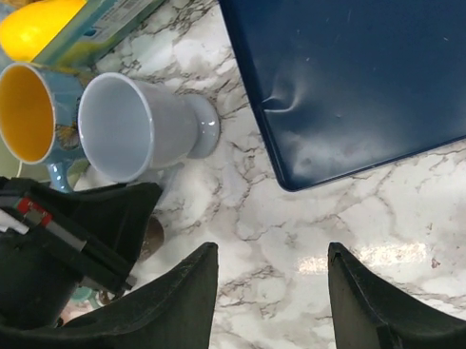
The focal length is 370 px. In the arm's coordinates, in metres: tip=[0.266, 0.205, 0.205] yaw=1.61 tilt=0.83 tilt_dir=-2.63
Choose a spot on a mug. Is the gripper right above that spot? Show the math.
Mug: at (36, 97)
Going straight down, the gripper lands at: (380, 195)
Offset right in the picture ≈ -0.307 m
Offset up in the picture ≈ 0.092 m
Picture right, in the arm's axes = (cos(yaw), sin(yaw)) = (cos(1.61), sin(1.61)) = (-0.039, 0.999)
Picture up, in the arm's axes = (-sin(yaw), cos(yaw)) = (-0.999, -0.039)
Move = offset right × picture right + offset up × picture up = -0.307 × (-0.039, 0.999) + 0.092 × (-0.999, -0.039) = (-0.080, -0.310) m
Goal = tip + move = (0.266, 0.205) + (-0.080, -0.310) = (0.186, -0.105) m
Length of the move = √((-0.080)² + (-0.310)²) = 0.320 m
Lined up (within 0.02 m)? 0.320 ≥ 0.02, so no
